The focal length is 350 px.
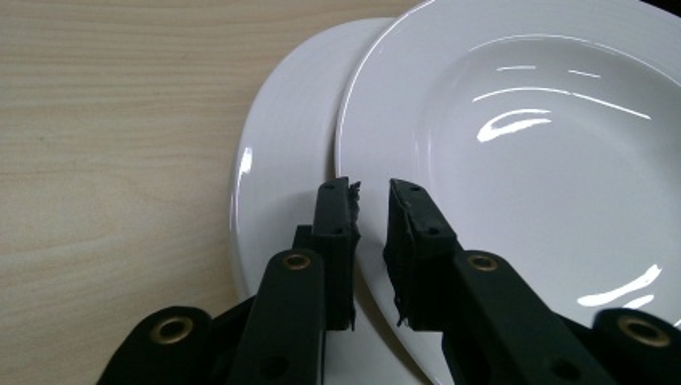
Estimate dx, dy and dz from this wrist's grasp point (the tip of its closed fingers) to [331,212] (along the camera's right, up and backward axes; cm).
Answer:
(-1.2, 0.3, 3.0)

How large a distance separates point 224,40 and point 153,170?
0.088 m

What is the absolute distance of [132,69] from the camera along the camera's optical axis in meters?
0.161

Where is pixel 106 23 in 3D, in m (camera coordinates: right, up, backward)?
(-0.114, 0.082, -0.168)

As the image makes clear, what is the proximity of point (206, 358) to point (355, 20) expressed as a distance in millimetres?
237

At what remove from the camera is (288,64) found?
0.143 m

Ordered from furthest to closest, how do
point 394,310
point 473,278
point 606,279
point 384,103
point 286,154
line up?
point 606,279, point 384,103, point 286,154, point 394,310, point 473,278

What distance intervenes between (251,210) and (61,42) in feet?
0.435

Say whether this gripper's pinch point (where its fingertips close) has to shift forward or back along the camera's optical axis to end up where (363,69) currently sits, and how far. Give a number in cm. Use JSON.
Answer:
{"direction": "forward", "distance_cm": 2.6}

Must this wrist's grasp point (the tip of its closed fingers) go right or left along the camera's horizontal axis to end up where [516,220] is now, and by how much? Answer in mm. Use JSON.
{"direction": "right", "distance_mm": 74}

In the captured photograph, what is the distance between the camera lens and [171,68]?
168mm

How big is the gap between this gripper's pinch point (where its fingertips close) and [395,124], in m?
0.043

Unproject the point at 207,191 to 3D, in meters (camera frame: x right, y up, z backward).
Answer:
(-0.056, 0.000, -0.146)

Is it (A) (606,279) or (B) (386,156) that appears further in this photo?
(A) (606,279)

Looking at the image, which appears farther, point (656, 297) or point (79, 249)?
point (656, 297)

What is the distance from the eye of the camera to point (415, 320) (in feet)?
0.259

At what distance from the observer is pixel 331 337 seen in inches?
3.46

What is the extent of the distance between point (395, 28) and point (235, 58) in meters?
0.086

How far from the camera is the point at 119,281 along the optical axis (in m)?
0.120

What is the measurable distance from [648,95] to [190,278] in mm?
232

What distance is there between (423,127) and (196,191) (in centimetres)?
10.0

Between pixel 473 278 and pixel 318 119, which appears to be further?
pixel 318 119

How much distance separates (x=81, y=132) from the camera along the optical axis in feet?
0.456

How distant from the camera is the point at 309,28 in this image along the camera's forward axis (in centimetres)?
21.9

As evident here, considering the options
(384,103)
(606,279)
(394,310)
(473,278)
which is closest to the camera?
(473,278)

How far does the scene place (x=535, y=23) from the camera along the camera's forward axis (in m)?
0.176

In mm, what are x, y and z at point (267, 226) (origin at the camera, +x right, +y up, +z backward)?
(-22, -10, -103)
